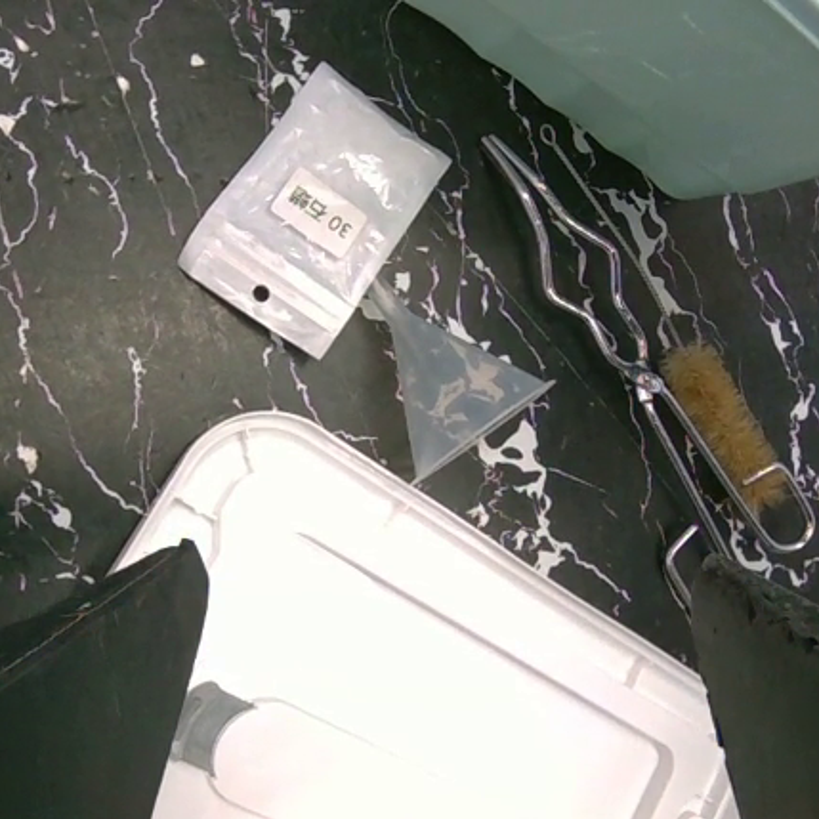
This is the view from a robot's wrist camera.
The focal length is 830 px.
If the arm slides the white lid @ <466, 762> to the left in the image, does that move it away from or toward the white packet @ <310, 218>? toward
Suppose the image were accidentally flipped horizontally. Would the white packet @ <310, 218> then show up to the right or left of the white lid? right
